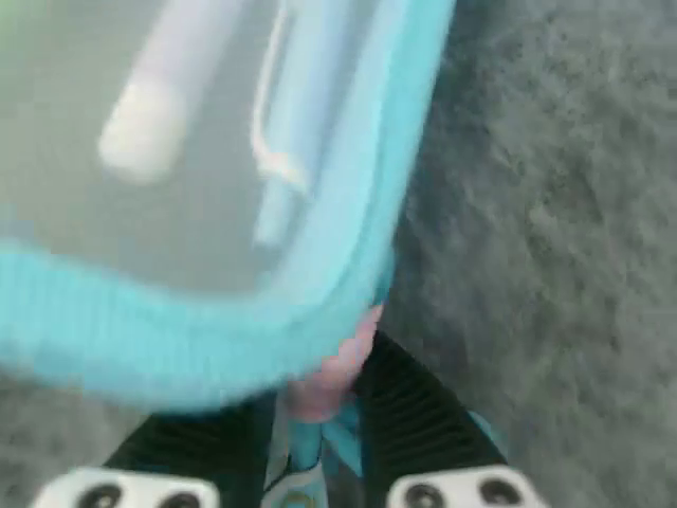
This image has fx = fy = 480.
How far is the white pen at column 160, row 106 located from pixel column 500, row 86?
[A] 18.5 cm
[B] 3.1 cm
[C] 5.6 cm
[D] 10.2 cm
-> D
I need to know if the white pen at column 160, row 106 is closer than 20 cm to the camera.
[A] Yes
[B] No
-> A
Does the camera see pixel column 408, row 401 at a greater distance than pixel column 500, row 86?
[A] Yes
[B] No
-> B
